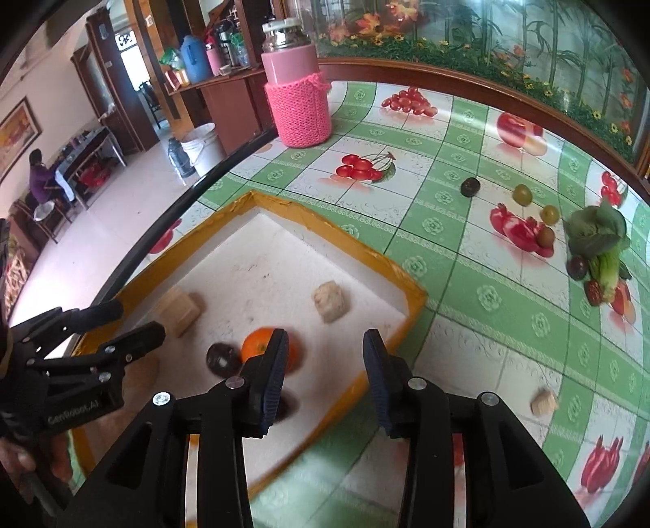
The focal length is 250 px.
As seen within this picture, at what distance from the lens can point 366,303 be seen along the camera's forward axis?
0.18 meters

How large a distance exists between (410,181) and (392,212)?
60 mm

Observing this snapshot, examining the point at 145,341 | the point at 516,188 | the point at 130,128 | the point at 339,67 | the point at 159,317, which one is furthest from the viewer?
the point at 130,128

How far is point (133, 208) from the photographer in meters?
1.74

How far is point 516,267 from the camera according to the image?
17.8cm

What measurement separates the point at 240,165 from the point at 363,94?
0.835 ft

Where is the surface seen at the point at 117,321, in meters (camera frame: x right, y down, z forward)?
(-0.196, 0.048, 0.175)

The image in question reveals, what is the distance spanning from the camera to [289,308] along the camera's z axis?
0.611 ft

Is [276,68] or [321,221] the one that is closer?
[321,221]

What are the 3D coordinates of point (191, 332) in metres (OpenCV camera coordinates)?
(-0.109, 0.052, 0.184)

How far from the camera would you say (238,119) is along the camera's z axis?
3.919ft

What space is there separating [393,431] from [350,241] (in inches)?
4.68

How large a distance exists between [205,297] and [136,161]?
357.4 cm

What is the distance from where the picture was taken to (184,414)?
6.4 cm

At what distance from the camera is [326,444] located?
0.13 metres

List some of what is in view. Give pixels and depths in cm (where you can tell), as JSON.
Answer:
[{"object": "table", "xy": [466, 283], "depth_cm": 17.8}, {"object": "yellow-rimmed white tray", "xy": [337, 238], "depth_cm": 17.1}, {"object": "tan block", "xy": [544, 401]}, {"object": "pink knit-sleeved jar", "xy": [299, 110], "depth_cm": 26.5}]

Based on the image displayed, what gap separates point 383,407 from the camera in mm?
75

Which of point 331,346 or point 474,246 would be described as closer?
point 331,346
